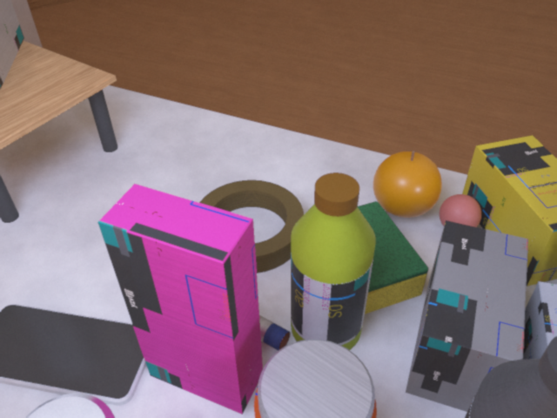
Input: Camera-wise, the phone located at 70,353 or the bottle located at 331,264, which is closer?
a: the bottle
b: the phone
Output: a
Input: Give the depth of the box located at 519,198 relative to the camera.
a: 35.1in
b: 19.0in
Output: b
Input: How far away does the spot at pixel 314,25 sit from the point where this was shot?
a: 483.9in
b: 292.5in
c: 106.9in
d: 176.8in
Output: c
